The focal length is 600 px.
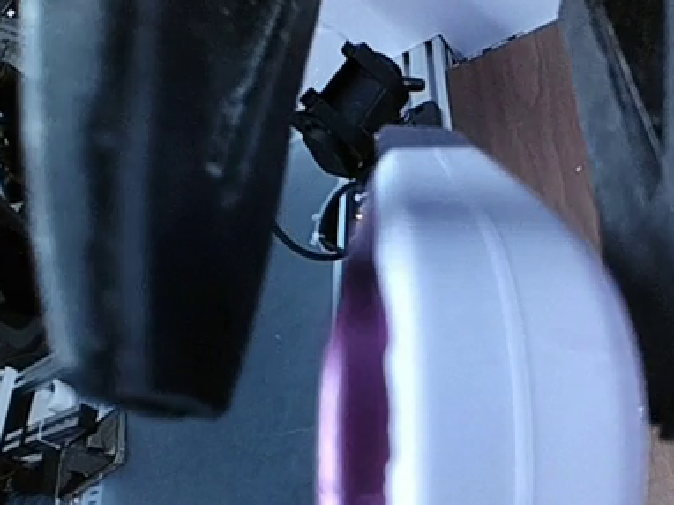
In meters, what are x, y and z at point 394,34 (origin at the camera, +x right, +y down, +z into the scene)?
(0.059, -0.244, 0.639)

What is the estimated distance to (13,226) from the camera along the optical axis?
1.809 meters

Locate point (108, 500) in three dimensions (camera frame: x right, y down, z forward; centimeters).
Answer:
(-25.8, 26.4, 59.0)

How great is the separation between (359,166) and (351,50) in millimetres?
90

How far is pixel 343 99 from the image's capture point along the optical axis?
0.424m

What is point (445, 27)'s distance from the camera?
0.622 metres

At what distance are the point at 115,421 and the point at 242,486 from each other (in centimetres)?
23.5

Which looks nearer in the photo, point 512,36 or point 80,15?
point 80,15

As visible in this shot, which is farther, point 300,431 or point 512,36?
point 512,36

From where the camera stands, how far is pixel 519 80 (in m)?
0.526

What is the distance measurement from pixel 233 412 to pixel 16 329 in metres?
1.598

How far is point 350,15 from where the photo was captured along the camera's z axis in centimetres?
62.8

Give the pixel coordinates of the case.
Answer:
(517,452)

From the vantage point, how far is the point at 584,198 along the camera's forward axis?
0.412m

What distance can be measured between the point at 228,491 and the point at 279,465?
0.061 metres

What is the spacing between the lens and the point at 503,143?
493mm

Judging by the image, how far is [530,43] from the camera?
1.792ft

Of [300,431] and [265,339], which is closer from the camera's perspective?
[300,431]
